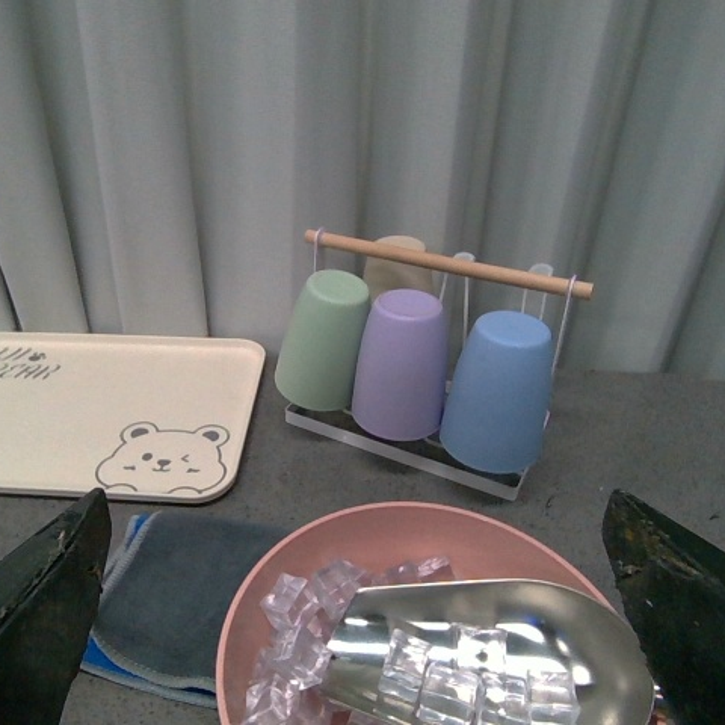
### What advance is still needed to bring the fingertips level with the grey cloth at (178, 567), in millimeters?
It's 222 mm.

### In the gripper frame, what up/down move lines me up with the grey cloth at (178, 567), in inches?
Move 10.4 in down.

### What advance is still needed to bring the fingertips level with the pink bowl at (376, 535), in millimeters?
It's 186 mm.

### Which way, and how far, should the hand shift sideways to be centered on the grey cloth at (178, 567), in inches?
My estimate is 3.6 in to the left.

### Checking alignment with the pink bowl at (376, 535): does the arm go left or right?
The answer is right.

